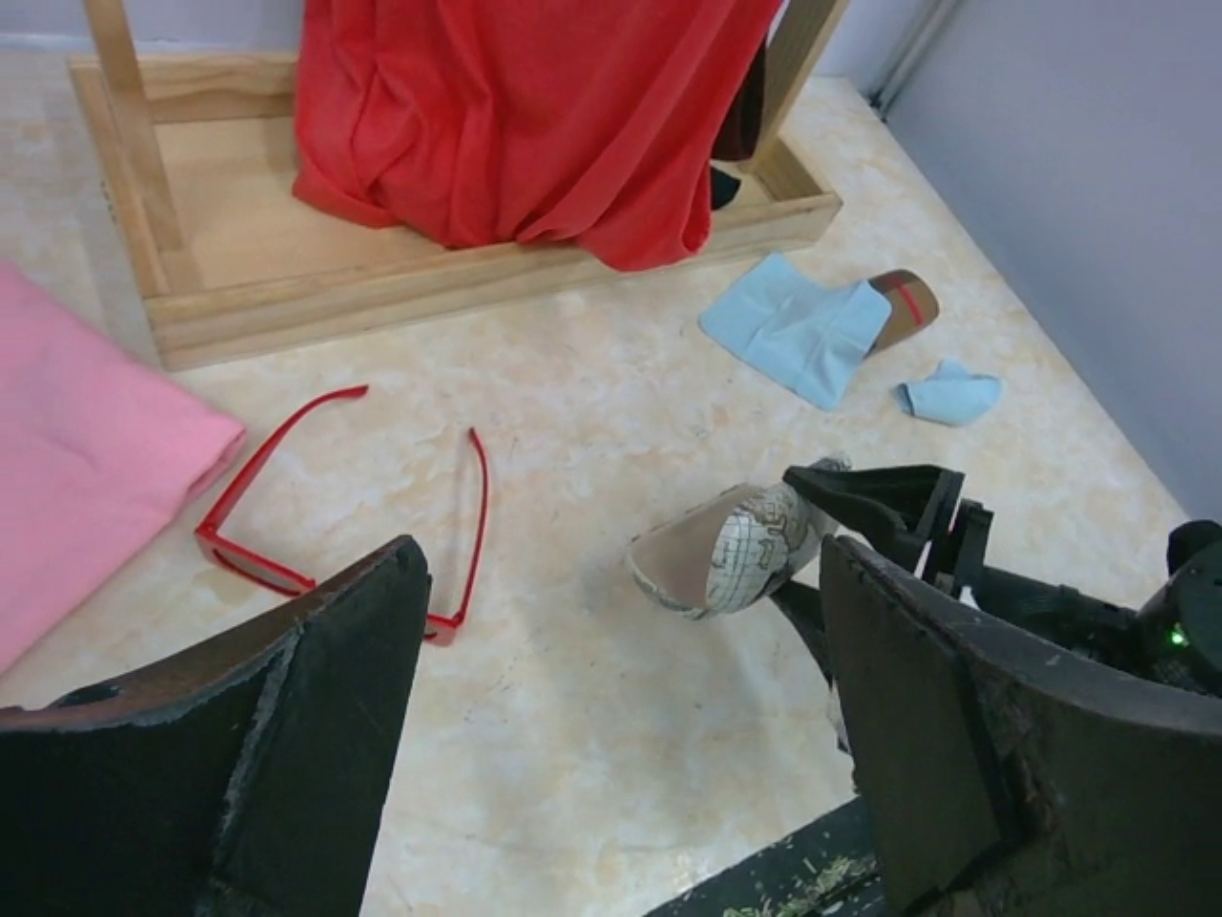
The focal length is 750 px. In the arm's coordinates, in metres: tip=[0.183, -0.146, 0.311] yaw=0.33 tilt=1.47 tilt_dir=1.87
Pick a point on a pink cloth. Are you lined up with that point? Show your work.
Pink cloth: at (107, 447)
Going straight down, the gripper lands at: (461, 800)
Gap right in the picture ≈ -0.214 m
Gap up in the picture ≈ 0.159 m
Picture right, in the arm's axes = (cos(yaw), sin(yaw)) = (cos(0.33), sin(0.33)) = (0.946, 0.324)
Picture up, in the arm's axes = (-sin(yaw), cos(yaw)) = (-0.324, 0.946)
Move = gap right * picture right + gap up * picture up = -0.214 * (0.946, 0.324) + 0.159 * (-0.324, 0.946) = (-0.254, 0.081) m
Target = tip + move = (0.183, -0.146) + (-0.254, 0.081) = (-0.071, -0.065) m
Distance to move = sqrt((-0.254)^2 + 0.081^2) = 0.267 m
Lined up (within 0.02 m)? 0.267 >= 0.02, so no
